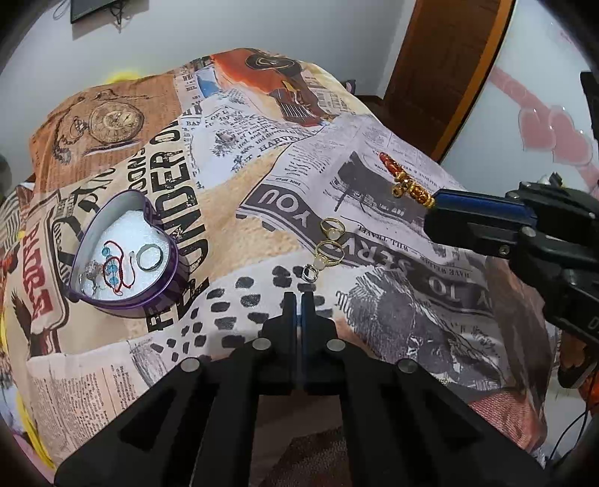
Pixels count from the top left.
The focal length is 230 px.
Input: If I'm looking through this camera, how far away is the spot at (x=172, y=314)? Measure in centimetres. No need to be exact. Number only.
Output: 14
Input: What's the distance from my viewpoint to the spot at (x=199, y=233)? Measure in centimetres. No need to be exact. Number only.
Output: 18
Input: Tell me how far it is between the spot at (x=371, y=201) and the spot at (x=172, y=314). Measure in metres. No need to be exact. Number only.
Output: 0.19
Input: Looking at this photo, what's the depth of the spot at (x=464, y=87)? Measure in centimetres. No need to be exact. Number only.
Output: 105
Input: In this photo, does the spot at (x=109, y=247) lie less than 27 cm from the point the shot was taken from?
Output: Yes
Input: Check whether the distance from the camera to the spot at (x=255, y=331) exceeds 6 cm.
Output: Yes
